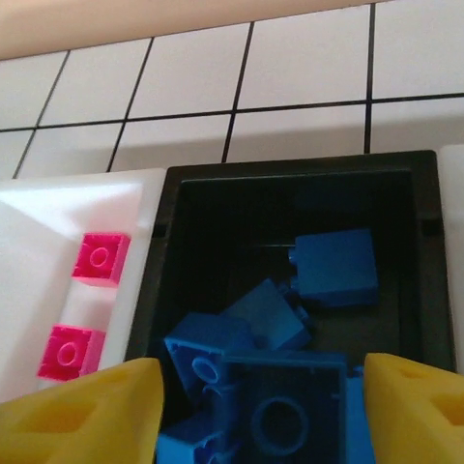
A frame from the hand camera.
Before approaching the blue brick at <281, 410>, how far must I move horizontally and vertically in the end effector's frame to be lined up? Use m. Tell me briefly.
Move 0.009 metres to the right and 0.052 metres down.
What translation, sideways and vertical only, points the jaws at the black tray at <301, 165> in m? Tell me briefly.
Move 0.019 metres to the right and 0.026 metres up.
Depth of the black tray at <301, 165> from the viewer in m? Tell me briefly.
Estimated at 0.165 metres.
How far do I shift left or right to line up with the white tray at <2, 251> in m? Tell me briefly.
Best guess: 0.150 metres to the left.
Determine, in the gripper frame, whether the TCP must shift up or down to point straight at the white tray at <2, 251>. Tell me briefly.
Move down.
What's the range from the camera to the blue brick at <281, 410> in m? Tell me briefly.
Depth: 0.146 metres.
